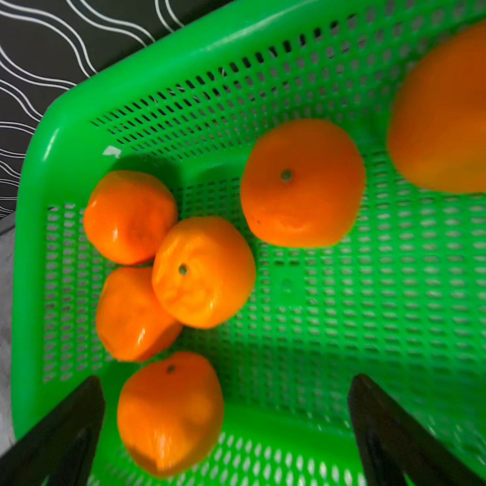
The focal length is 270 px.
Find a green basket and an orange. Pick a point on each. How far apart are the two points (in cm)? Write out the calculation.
Green basket: pixel (468, 296), depth ≈ 15.4 cm
Orange: pixel (303, 174), depth ≈ 14.3 cm
Offset in the image plane ≈ 11.5 cm
Depth offset = 15.4 − 14.3 = 1.1 cm
Distance = √(offset in the image plane² + depth offset²) = √(11.5² + 1.1²) = 11.6 cm
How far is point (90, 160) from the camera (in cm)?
22.1
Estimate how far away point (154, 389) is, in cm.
17.7
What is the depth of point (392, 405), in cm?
7.7
